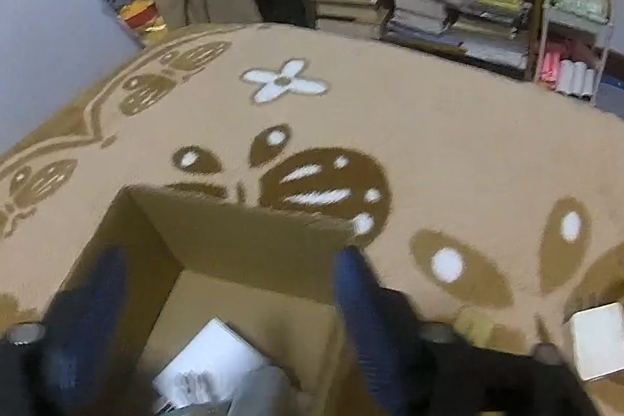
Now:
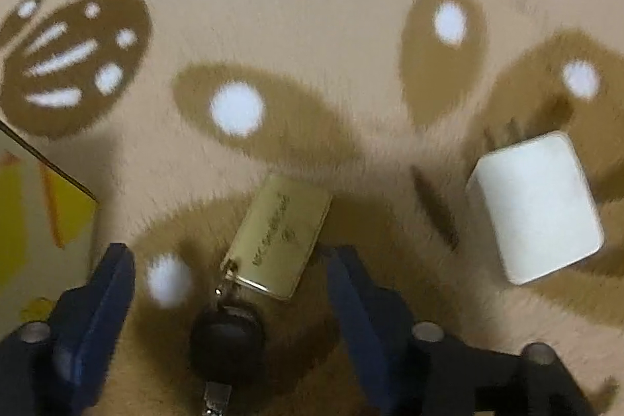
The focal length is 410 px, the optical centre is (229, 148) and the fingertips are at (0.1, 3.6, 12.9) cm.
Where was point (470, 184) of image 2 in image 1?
[565, 327]
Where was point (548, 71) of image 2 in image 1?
[619, 263]
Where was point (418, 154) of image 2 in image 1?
[541, 307]
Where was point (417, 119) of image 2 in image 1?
[544, 288]
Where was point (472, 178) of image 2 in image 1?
[567, 324]
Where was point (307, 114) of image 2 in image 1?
[487, 275]
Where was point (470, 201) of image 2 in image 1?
[562, 337]
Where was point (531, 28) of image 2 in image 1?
[616, 233]
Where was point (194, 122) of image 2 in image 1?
[422, 269]
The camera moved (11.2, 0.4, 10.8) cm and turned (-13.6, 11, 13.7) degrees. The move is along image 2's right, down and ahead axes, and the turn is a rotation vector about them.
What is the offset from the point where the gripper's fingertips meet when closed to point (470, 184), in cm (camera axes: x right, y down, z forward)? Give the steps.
In image 1: (565, 327)
Lens distortion: too large to triangulate
Estimated depth ≈ 14.0 cm
Right of the camera ≈ 9.5 cm
Down from the camera ≈ 1.4 cm
From the fingertips = (right, down, depth) - fingertips = (9.5, 1.4, 14.0) - (0.1, 3.6, 12.9) = (9.4, -2.2, 1.1) cm
Between the fingers? no
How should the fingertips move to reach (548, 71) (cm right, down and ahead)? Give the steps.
In image 1: (619, 263)
Lens distortion: too large to triangulate
Estimated depth ≈ 15.4 cm
Right of the camera ≈ 15.7 cm
Down from the camera ≈ -3.8 cm
From the fingertips = (right, down, depth) - fingertips = (15.7, -3.8, 15.4) - (0.1, 3.6, 12.9) = (15.6, -7.4, 2.5) cm
Between the fingers? no
